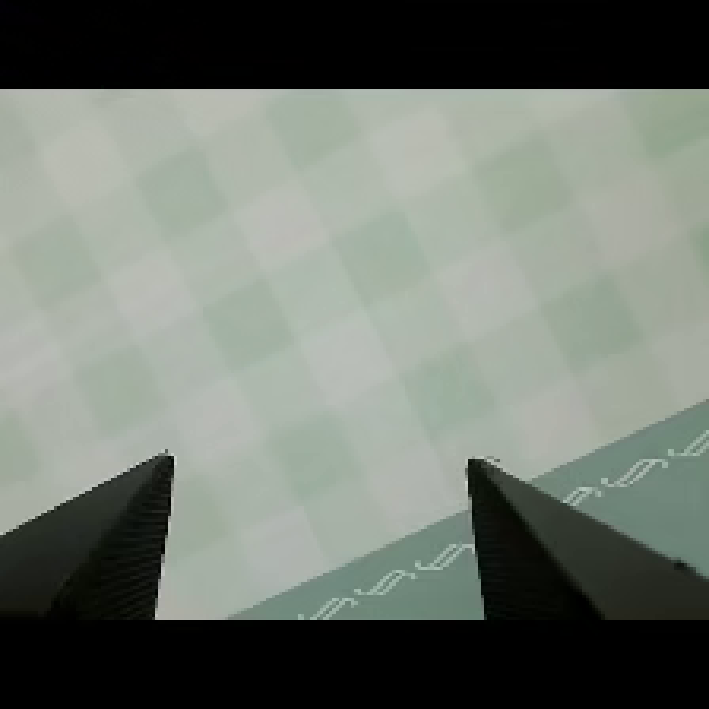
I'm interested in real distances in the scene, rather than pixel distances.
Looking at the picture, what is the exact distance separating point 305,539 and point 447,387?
0.110 metres

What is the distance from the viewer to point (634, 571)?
0.281 ft

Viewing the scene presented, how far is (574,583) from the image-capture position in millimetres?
83

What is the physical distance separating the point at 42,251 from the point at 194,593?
0.662ft

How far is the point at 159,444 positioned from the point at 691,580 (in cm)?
35.0

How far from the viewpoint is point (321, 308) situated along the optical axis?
0.393m

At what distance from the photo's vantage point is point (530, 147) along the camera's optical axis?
0.377m

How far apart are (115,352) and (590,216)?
25.4 cm

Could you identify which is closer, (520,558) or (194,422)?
(520,558)

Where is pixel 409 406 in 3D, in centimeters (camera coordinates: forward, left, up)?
(39.2, -4.1, -2.1)

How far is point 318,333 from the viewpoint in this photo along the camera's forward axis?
0.395 metres

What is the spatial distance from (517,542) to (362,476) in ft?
0.977

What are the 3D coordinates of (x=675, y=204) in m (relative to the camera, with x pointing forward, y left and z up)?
(0.371, -0.169, 0.080)

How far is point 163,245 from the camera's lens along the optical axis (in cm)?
40.0

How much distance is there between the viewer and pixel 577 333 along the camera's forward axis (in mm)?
381

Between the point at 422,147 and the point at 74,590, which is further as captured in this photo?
the point at 422,147

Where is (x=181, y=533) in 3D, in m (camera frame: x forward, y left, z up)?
(0.410, 0.080, -0.090)

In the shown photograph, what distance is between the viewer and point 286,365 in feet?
1.304

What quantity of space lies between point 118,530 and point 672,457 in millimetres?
346

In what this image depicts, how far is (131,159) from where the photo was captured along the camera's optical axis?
1.309ft

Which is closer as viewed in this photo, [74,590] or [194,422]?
[74,590]
